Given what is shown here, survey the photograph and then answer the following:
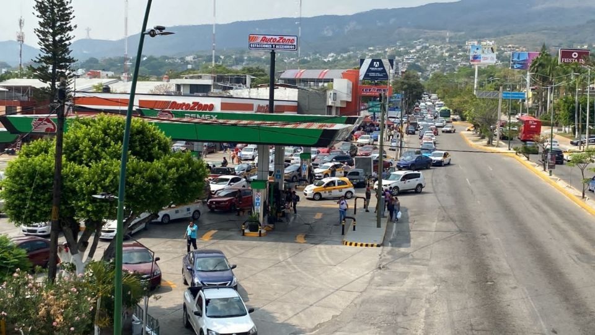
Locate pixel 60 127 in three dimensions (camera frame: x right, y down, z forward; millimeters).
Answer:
(-6080, -1025, 17234)

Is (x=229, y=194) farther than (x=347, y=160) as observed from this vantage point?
No

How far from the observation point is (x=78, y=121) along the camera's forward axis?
20.4m

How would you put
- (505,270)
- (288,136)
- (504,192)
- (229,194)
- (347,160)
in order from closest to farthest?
(505,270) < (288,136) < (229,194) < (504,192) < (347,160)

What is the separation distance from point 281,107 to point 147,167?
4538cm

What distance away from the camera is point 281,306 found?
2202cm

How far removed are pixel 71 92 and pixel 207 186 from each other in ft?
82.5

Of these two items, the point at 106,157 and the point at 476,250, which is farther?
the point at 476,250

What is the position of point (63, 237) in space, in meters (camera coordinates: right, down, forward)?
(-10.91, 3.28, 31.34)

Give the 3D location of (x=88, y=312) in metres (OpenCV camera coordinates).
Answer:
(-5.04, 3.50, 16.23)

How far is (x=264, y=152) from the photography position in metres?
35.2

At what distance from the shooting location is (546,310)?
70.7 feet

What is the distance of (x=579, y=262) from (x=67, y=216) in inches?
819

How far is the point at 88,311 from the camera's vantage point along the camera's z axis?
16.0 m

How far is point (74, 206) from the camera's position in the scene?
1855 cm

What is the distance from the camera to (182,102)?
53.6 m

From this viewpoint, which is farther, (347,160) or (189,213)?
(347,160)

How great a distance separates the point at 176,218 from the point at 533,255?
18308mm

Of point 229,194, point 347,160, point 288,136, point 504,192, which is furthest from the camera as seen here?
point 347,160

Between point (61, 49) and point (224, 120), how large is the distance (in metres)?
12.9

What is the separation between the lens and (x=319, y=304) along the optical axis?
880 inches

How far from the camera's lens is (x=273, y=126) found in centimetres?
3203

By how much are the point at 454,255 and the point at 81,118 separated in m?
16.9
